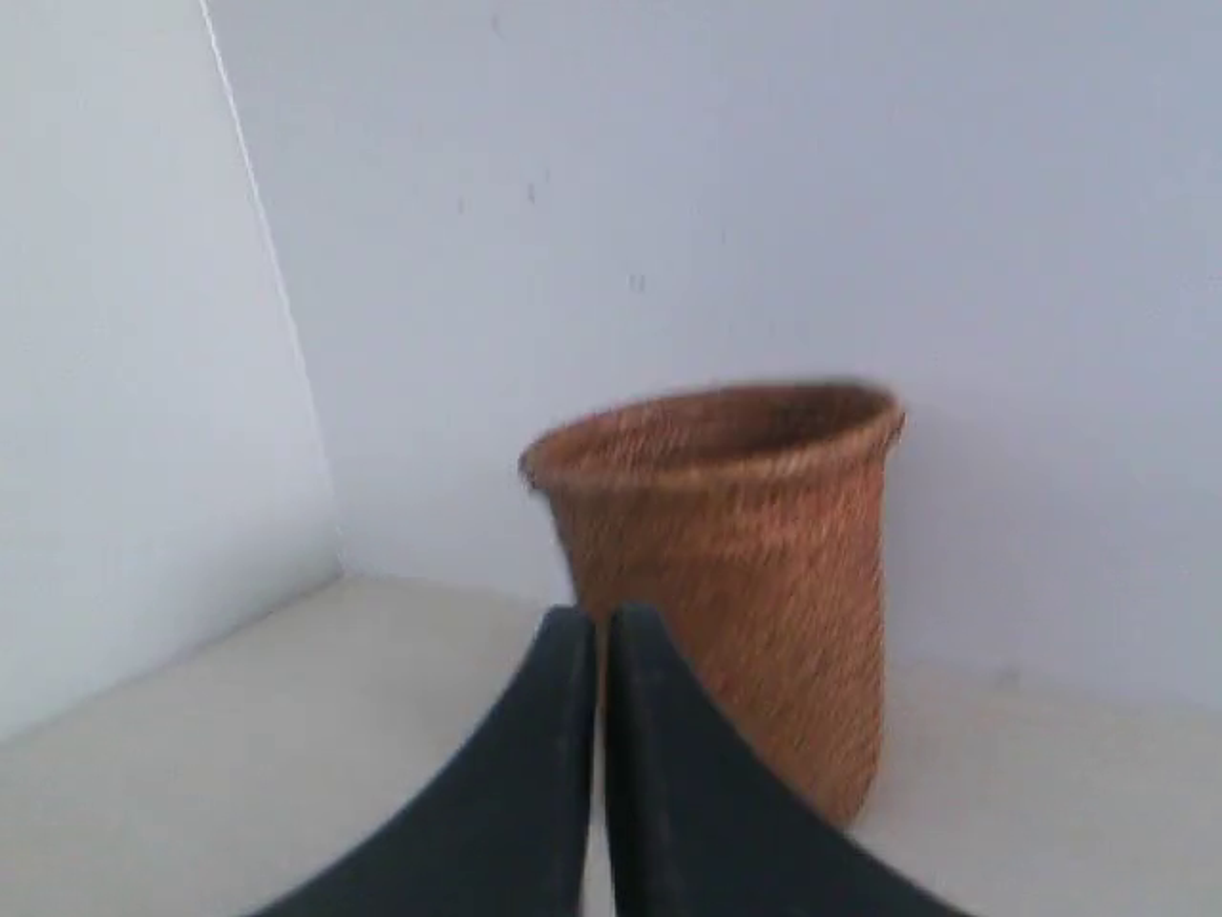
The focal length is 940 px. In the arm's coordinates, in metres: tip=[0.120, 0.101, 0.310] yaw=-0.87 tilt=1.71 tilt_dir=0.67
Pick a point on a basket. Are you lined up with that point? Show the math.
Basket: pixel (722, 507)
Spot straight below the gripper: below the image
Gap right in the image ~ 0.053 m
Gap up in the image ~ 0.400 m
Image right, in the arm's axes = (cos(yaw), sin(yaw)) = (cos(-0.87), sin(-0.87)) = (0.645, -0.764)
Image up, in the arm's axes = (-sin(yaw), cos(yaw)) = (0.764, 0.645)
Move = gap right * image right + gap up * image up = 0.053 * (0.645, -0.764) + 0.400 * (0.764, 0.645) = (0.340, 0.218) m
Target = tip + move = (0.120, 0.101) + (0.340, 0.218) = (0.460, 0.319) m
Length of the move = sqrt(0.340**2 + 0.218**2) = 0.404 m
Lined up (within 0.02 m)? 0.404 >= 0.02, so no
